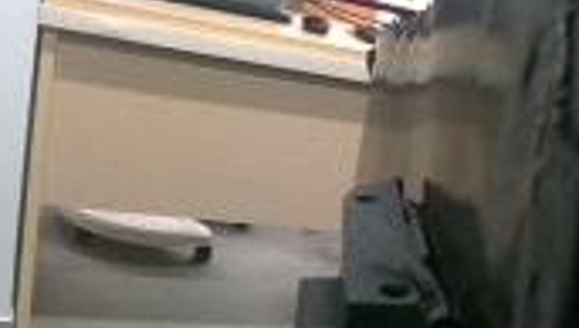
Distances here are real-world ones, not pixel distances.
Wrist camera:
point <208, 8> / point <391, 5> distance	0.51 m.
point <15, 167> depth (from camera)	1.43 m.
point <184, 251> depth (from camera)	2.13 m.
